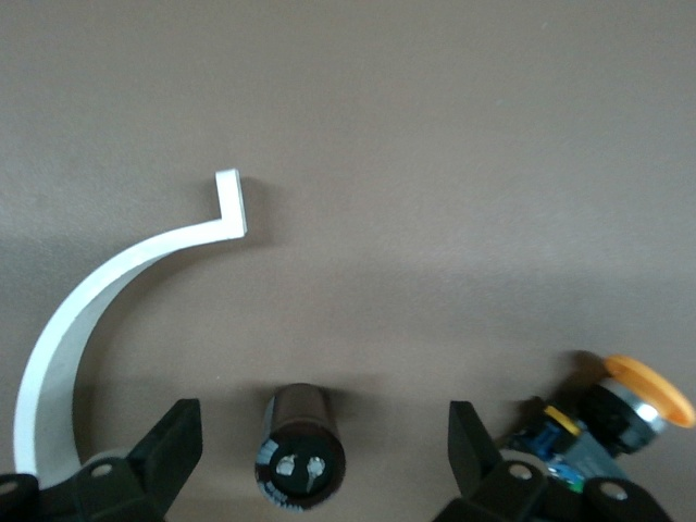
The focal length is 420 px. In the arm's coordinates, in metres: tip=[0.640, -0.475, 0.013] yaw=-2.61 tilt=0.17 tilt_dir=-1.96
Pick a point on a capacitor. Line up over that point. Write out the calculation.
Capacitor: at (299, 448)
Where the gripper would land: (324, 425)
Gap right in the image ≈ -0.010 m
Gap up in the image ≈ 0.005 m (measured in the arm's xy plane; from this camera angle, the point appears below the landing spot)
Image right, in the arm's axes = (cos(yaw), sin(yaw)) = (cos(-2.61), sin(-2.61)) = (-0.862, -0.507)
Image up, in the arm's axes = (-sin(yaw), cos(yaw)) = (0.507, -0.862)
Move = gap right × image right + gap up × image up = -0.010 × (-0.862, -0.507) + 0.005 × (0.507, -0.862) = (0.011, 0.001) m
New position = tip + move = (0.640, -0.475) + (0.011, 0.001) = (0.651, -0.474) m
Distance to move = √(0.011² + 0.001²) = 0.011 m
Lined up before moving (within 0.02 m)? 0.011 < 0.02, so yes
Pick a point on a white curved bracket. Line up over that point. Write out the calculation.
White curved bracket: at (104, 295)
Where the gripper would land: (324, 425)
Gap right in the image ≈ -0.078 m
Gap up in the image ≈ 0.053 m
Image right, in the arm's axes = (cos(yaw), sin(yaw)) = (cos(-2.61), sin(-2.61)) = (-0.862, -0.507)
Image up, in the arm's axes = (-sin(yaw), cos(yaw)) = (0.507, -0.862)
Move = gap right × image right + gap up × image up = -0.078 × (-0.862, -0.507) + 0.053 × (0.507, -0.862) = (0.094, -0.006) m
New position = tip + move = (0.640, -0.475) + (0.094, -0.006) = (0.734, -0.481) m
Distance to move = √(0.094² + (-0.006)²) = 0.094 m
Lined up before moving (within 0.02 m)? 0.094 ≥ 0.02, so no
